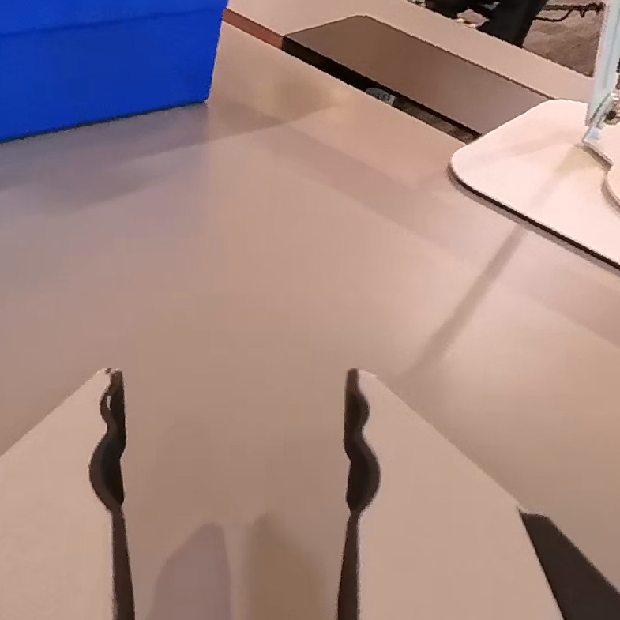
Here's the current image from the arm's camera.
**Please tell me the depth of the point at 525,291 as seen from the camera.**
32.2 centimetres

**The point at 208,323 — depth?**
26.3 centimetres

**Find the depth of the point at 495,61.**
54.7 centimetres

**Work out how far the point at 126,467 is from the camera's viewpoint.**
20.0 centimetres

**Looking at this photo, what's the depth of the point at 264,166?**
36.9 centimetres

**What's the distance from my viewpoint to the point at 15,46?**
31.3 centimetres

